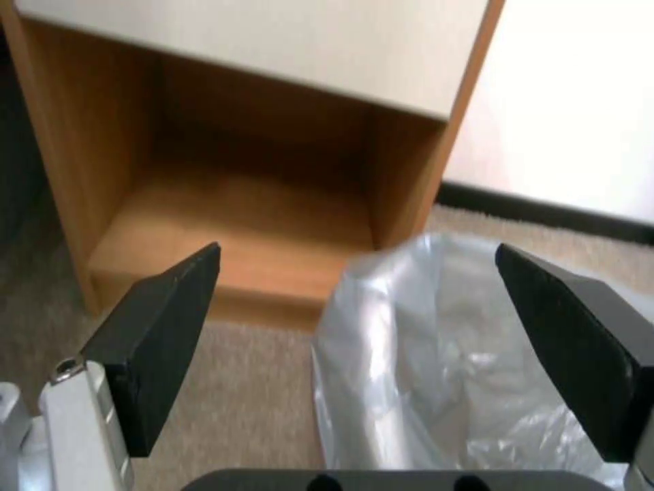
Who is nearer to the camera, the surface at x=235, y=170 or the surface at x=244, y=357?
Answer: the surface at x=244, y=357
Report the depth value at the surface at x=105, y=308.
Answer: roughly 17.1 inches
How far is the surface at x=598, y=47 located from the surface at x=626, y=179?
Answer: roughly 10.7 inches
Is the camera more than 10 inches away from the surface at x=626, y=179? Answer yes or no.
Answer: yes
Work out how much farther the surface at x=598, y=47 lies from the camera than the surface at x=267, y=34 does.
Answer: roughly 12.8 inches
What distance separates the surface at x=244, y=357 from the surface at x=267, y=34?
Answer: roughly 12.0 inches
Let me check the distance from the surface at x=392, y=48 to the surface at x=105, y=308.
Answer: roughly 16.7 inches
